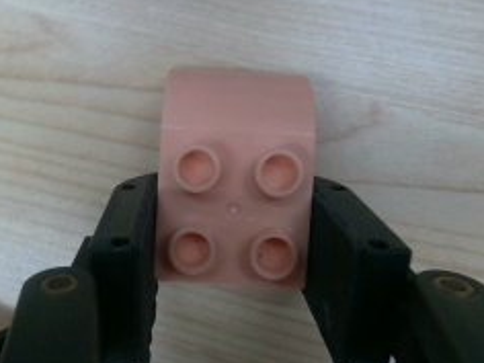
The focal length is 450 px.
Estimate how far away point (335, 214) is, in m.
0.077
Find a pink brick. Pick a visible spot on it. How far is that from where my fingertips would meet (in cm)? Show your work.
Where the fingertips would meet: pixel (219, 218), depth ≈ 11.2 cm
Pink brick: pixel (238, 187), depth ≈ 8.3 cm
Forward = object depth - fingertip depth = 8.3 - 11.2 = -2.9 cm
Right of the fingertips ≈ 0.1 cm
Down from the fingertips ≈ -0.7 cm
Distance = sqrt(forward^2 + right^2 + down^2) = sqrt((-2.9)^2 + 0.1^2 + (-0.7)^2) = 3.0 cm
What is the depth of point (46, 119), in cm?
11.2
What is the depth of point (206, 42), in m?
0.109
